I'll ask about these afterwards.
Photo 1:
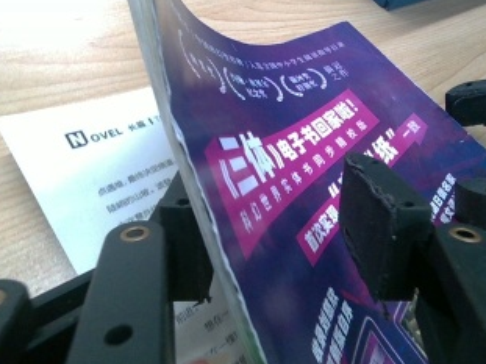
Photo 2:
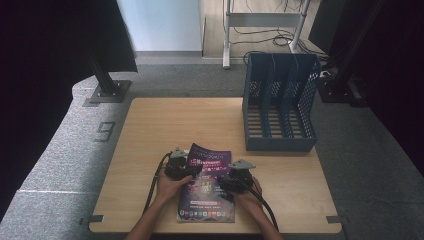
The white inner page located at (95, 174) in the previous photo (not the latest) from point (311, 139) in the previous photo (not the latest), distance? Roughly 8.7 centimetres.
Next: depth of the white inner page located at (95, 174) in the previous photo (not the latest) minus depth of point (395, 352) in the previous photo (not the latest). Roughly 2.0 centimetres.
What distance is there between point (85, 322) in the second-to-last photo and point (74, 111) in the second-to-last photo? Roughly 10.7 centimetres.
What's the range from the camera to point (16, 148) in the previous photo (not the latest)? Roughly 12.3 centimetres.
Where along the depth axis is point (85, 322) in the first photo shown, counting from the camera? Roughly 5.2 centimetres.
